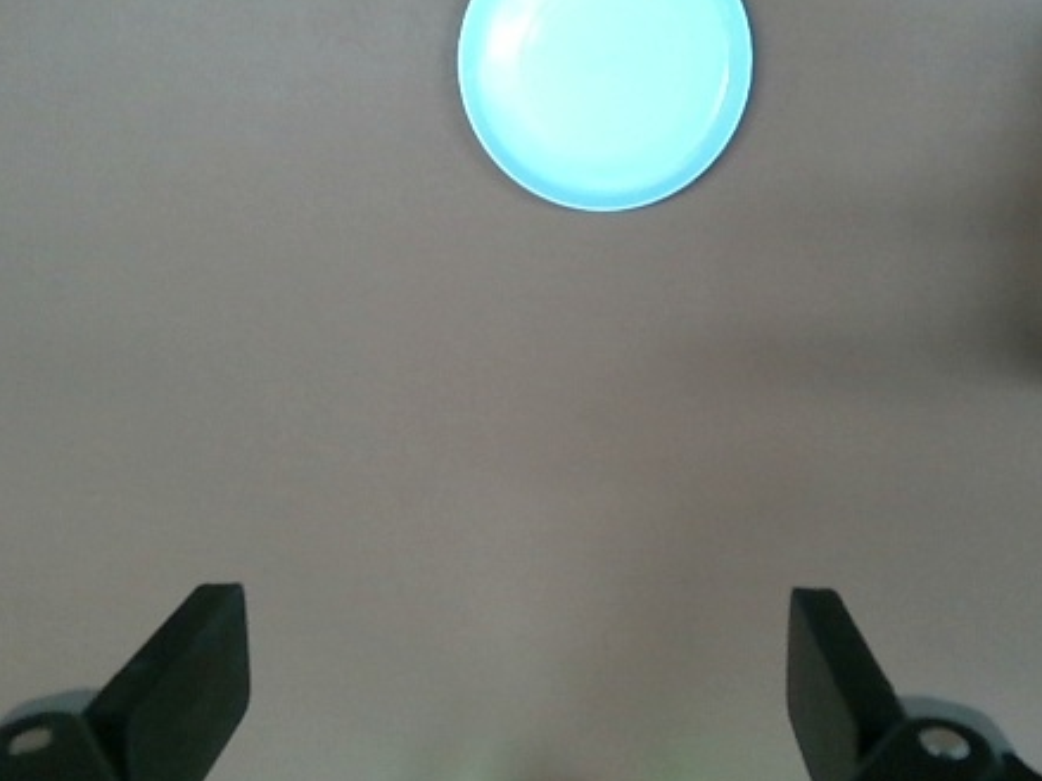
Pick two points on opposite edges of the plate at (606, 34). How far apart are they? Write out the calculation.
Real span ≈ 18.5 cm
Edges: (459, 60), (751, 60)
Apparent span = 751 - 459 = 292 px
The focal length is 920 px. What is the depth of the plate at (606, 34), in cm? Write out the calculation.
Distance from the camera = focal length · real span / apparent span = 920 · 18.5 / 292 = 58.3 cm
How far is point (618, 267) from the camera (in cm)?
62.3
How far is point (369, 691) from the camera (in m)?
0.702
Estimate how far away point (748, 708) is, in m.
0.688
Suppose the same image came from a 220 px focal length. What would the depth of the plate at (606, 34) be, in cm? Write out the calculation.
Distance from the camera = focal length · real span / apparent span = 220 · 18.5 / 292 = 13.9 cm
